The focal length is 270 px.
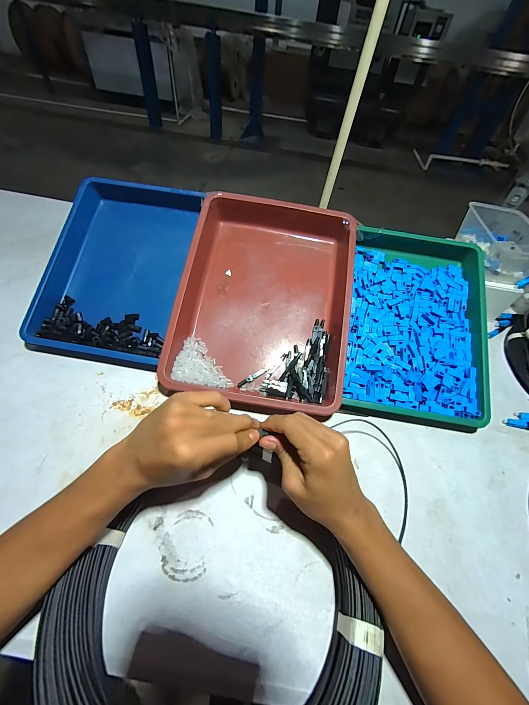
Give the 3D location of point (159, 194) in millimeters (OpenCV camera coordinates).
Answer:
(-181, -272, 471)

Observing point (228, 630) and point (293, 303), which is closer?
point (228, 630)

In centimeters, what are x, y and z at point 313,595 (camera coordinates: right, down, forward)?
(5.2, 25.6, 28.9)

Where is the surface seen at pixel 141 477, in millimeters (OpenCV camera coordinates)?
(-107, 109, 239)

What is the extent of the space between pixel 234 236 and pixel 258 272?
8.2 cm

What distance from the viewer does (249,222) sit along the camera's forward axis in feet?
1.657

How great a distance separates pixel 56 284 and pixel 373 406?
1.791 feet

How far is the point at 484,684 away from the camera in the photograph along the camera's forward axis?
0.685ft

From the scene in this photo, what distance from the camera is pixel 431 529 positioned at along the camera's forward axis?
1.112ft

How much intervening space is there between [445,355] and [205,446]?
415 mm

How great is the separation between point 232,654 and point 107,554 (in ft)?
0.498

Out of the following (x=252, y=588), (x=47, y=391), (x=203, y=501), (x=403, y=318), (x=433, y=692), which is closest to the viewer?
(x=433, y=692)

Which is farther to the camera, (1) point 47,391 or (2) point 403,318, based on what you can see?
(2) point 403,318

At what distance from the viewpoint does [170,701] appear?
34.1 cm

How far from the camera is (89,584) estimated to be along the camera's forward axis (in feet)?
0.822

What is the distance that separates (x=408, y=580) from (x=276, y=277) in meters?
0.430

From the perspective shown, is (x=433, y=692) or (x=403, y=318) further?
(x=403, y=318)

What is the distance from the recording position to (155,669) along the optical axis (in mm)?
353

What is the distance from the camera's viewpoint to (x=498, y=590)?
0.309 m

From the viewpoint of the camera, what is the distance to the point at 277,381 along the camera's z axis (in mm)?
437

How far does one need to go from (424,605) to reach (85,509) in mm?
294

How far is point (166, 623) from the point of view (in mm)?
266

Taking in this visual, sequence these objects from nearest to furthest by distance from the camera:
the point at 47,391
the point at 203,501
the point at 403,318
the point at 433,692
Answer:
the point at 433,692 → the point at 203,501 → the point at 47,391 → the point at 403,318
